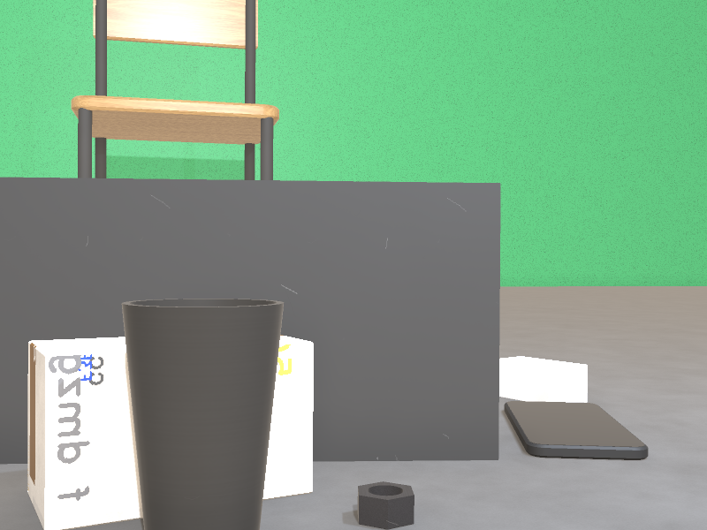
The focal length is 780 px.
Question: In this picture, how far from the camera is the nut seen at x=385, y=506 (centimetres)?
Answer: approximately 35.6 centimeters

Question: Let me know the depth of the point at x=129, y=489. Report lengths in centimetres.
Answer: approximately 36.5 centimeters

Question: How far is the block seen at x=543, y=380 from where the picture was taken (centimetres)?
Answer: approximately 66.8 centimeters

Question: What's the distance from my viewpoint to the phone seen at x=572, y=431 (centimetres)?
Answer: approximately 52.5 centimeters

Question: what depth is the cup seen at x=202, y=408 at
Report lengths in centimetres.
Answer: approximately 31.1 centimeters

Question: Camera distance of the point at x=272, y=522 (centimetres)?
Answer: approximately 36.4 centimeters

